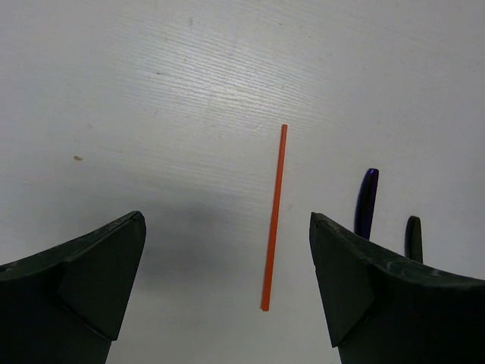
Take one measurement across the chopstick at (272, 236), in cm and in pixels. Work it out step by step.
Physical span ≈ 18.9 cm
Endpoints: (264, 311), (284, 125)
Span in the image = √((284 - 264)² + (311 - 125)²) = 187 px
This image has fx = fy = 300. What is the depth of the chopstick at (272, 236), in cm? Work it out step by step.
Distance = focal length × physical span / span in the image = 300 × 18.9 / 187 = 30.3 cm
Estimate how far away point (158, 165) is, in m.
0.268
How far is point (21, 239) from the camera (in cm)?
26.1
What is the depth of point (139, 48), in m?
0.249
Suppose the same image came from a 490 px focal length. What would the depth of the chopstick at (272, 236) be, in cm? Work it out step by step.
Distance = focal length × physical span / span in the image = 490 × 18.9 / 187 = 49.5 cm
